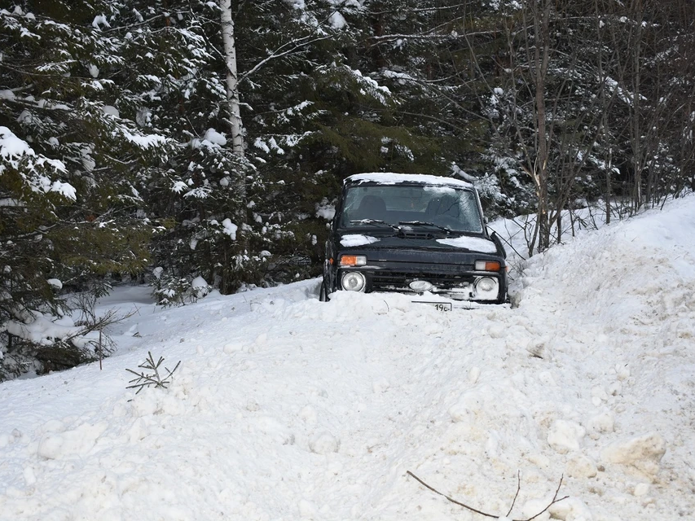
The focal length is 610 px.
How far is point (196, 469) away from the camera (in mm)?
3339

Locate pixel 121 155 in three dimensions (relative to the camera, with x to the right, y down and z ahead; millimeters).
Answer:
(-3454, -1615, 9365)

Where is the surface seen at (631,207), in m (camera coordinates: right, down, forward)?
(5.46, -1.01, 11.78)

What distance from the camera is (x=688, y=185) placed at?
1799cm

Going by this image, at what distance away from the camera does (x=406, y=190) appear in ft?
25.4

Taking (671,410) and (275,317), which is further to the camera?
(275,317)

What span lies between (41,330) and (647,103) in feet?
38.3

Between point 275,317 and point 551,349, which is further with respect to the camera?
point 275,317

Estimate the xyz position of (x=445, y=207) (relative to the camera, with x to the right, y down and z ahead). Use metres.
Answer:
(1.22, -0.65, 7.62)

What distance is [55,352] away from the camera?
773 centimetres

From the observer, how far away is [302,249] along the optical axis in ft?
47.5

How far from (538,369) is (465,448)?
1.29m

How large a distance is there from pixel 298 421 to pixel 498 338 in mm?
1960

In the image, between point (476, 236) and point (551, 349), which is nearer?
point (551, 349)

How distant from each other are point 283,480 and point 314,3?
13788 mm

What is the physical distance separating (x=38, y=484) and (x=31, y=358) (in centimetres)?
512

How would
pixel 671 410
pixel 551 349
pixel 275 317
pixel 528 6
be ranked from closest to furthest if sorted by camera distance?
pixel 671 410 < pixel 551 349 < pixel 275 317 < pixel 528 6

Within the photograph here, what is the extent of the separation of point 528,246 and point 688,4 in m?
5.16

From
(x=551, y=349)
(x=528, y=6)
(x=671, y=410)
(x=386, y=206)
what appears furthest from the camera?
(x=528, y=6)

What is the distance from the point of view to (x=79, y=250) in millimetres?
7389

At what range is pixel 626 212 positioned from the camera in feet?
39.0

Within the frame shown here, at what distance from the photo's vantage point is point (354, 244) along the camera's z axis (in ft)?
21.4

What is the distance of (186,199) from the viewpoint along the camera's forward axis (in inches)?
506
